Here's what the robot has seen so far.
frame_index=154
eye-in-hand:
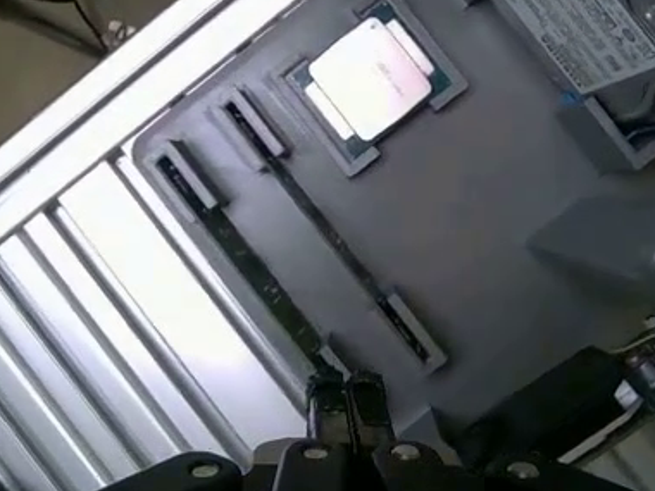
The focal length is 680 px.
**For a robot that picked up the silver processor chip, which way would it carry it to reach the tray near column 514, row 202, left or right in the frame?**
right

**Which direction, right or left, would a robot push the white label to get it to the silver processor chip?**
left

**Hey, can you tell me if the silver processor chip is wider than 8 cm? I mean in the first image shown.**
no

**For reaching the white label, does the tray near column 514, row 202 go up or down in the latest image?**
up

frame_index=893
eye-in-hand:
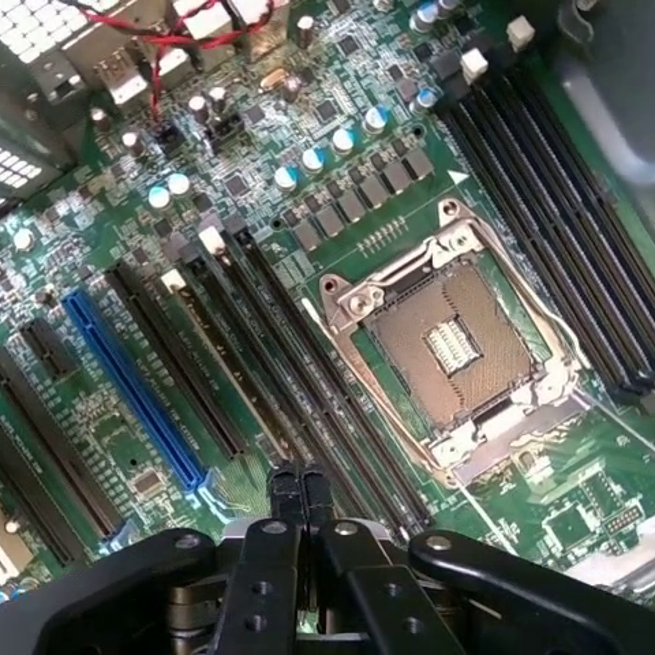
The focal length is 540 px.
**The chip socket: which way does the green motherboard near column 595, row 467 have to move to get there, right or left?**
left

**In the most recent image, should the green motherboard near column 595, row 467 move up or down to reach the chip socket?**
up

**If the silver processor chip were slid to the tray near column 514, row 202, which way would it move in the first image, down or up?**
down

